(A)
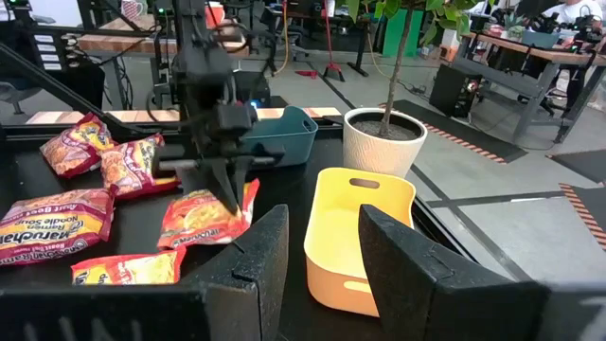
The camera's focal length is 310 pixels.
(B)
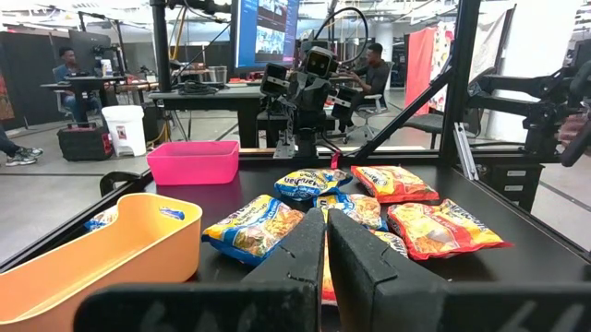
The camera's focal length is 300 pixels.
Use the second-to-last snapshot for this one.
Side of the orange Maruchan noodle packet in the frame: left.
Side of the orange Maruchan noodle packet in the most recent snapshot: right.
